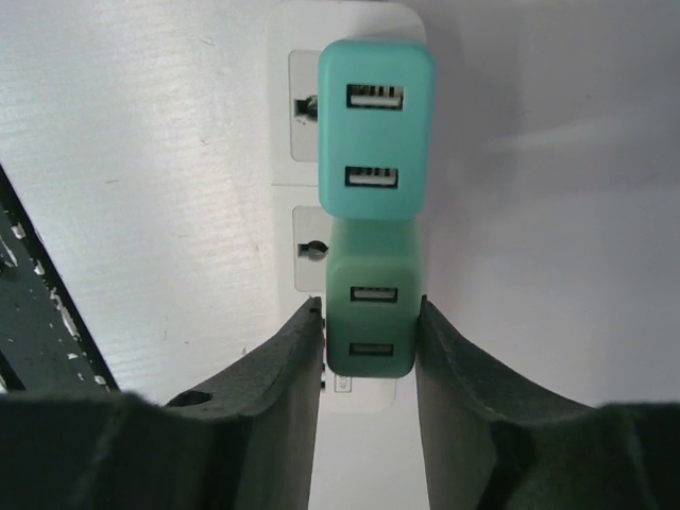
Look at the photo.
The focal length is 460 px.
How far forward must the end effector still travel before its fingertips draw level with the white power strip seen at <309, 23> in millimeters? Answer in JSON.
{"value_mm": 83}

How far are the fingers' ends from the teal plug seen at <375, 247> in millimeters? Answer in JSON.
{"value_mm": 34}

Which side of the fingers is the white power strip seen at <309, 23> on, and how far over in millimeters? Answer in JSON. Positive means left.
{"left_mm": 21}

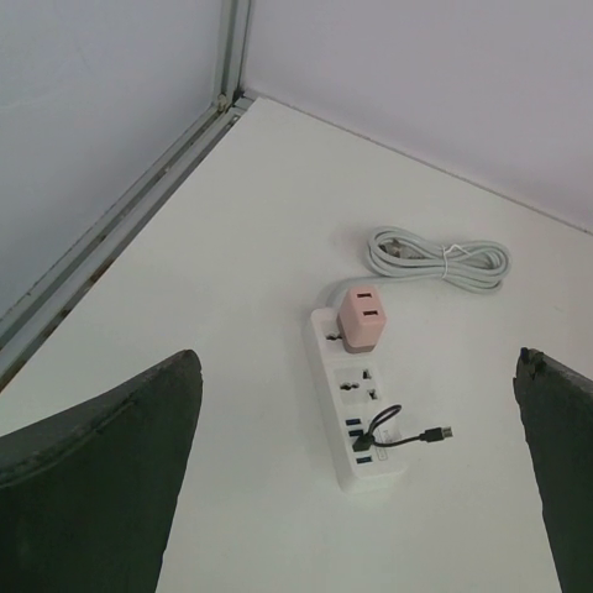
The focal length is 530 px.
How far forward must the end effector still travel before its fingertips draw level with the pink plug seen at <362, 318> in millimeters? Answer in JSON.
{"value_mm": 180}

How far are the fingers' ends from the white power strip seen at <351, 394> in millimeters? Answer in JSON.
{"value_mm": 290}

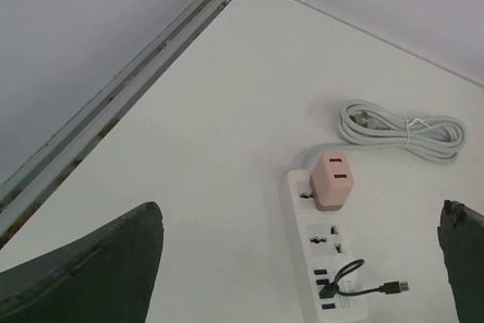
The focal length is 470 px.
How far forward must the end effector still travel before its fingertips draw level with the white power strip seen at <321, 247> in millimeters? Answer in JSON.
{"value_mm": 129}

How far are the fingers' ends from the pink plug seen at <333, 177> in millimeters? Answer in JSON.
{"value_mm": 282}

